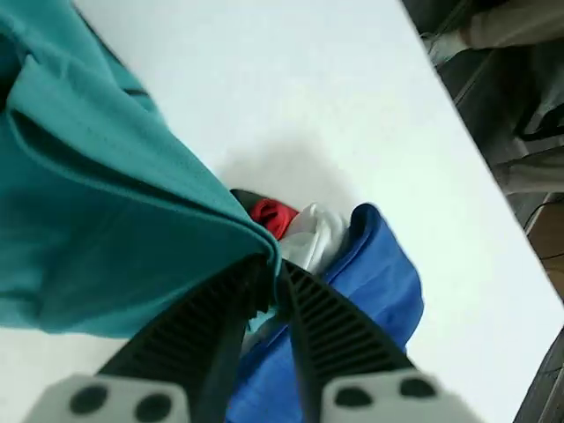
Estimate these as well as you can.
(1) How far does point x=486, y=95 lie from the point of view of this shot?
Solution: 152.0 centimetres or so.
(2) Range to point x=374, y=165?
Solution: Somewhere near 33.5 centimetres.
(3) what is distance of point x=67, y=202 to the camera
Solution: The camera is 19.7 centimetres from point x=67, y=202.
(4) camera to point x=483, y=76 distance pls
Solution: Depth: 150.6 centimetres.
(5) how far is it point x=64, y=367 to point x=521, y=115
Solution: It comes to 182.5 centimetres.
